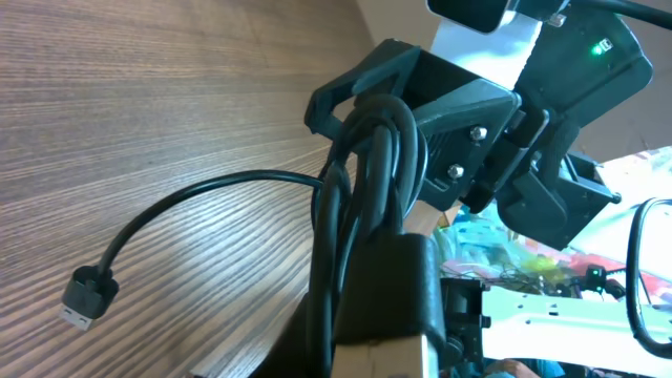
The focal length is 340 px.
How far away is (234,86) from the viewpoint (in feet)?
1.326

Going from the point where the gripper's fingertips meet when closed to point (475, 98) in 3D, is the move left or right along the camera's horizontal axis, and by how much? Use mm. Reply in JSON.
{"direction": "right", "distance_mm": 61}

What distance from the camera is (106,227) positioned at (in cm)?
25.0

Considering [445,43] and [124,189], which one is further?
[124,189]

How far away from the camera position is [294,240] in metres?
0.413

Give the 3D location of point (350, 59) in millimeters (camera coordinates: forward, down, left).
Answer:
(706, -271, -28)

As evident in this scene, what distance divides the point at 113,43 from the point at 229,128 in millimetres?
128

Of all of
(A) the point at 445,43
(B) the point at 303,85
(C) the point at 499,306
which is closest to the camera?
(A) the point at 445,43

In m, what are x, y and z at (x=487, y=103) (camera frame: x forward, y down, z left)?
(0.147, -0.038, -0.066)

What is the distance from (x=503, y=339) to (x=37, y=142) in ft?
1.429

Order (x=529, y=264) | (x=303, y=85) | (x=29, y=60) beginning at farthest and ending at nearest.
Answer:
(x=529, y=264) > (x=303, y=85) > (x=29, y=60)

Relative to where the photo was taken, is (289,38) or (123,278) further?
(289,38)

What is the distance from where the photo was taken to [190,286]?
0.291 metres

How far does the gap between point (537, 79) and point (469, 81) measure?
8.7 centimetres

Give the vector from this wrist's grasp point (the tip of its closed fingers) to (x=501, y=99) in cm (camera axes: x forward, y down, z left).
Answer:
(5.5, -7.4, -7.4)

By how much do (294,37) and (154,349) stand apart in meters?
0.477

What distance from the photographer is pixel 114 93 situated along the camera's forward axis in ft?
0.933

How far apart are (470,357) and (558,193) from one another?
0.210 metres

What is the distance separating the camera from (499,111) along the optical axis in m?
0.154

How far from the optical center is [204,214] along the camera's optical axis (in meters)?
0.321

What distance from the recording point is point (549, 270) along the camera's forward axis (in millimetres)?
2227

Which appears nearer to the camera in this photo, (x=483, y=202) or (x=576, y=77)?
(x=483, y=202)

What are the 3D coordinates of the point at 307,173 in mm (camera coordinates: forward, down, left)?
(471, -22, 41)

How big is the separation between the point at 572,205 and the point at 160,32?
0.403 metres

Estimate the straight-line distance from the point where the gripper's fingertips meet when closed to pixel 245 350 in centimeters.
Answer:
26.3

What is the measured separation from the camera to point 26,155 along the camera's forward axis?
225mm

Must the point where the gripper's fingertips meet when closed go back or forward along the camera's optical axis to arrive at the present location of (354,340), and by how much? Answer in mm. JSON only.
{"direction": "back", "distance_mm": 32}
